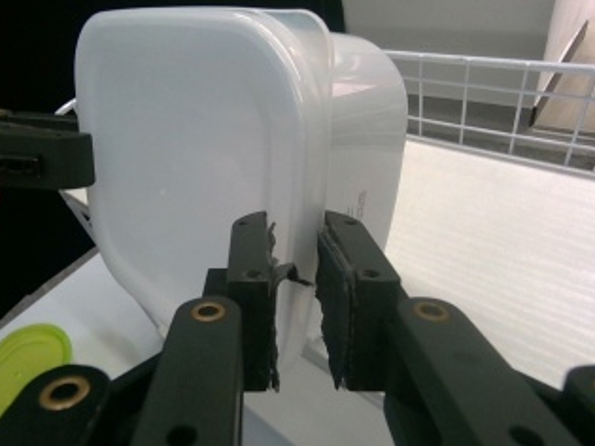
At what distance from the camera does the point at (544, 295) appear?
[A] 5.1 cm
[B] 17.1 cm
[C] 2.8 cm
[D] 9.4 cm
B
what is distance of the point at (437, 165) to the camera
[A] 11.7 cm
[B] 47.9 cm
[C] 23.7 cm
C
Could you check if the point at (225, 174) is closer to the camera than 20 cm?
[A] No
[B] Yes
B
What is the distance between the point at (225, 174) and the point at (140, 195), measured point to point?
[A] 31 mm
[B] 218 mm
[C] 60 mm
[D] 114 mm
C
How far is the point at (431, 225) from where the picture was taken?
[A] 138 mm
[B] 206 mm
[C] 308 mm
B
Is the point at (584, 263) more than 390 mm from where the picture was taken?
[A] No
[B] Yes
A
